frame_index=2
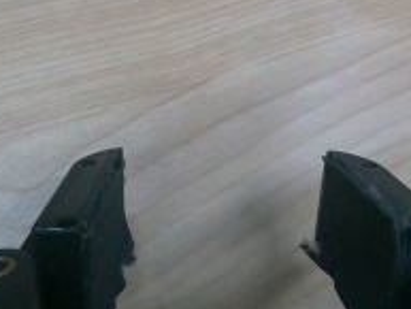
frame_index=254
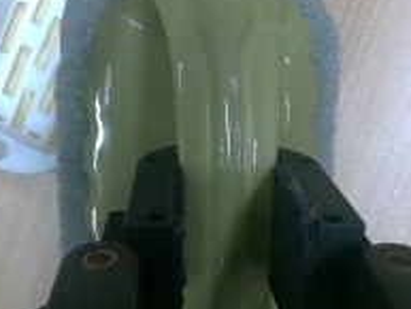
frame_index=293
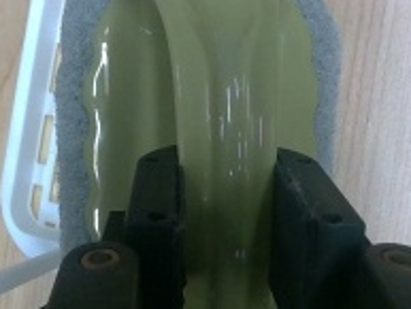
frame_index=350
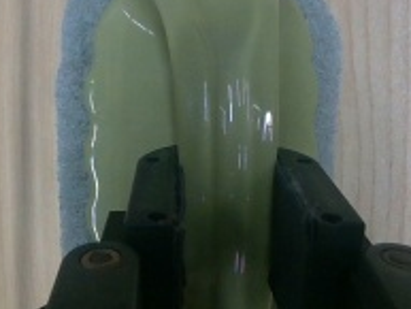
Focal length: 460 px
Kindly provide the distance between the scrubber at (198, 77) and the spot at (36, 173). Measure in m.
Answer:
Approx. 0.147 meters
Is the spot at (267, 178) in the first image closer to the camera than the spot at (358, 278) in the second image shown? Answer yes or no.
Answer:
No
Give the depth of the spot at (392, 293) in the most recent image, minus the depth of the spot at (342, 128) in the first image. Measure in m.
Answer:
-0.069 meters
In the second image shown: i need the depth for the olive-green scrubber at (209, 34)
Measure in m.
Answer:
Approx. 0.098 meters
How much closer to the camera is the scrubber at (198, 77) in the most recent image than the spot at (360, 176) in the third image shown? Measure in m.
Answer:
0.091 meters
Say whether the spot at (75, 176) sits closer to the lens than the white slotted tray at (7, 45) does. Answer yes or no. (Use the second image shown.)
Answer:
Yes
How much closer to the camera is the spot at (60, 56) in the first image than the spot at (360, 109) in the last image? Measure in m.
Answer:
0.039 meters
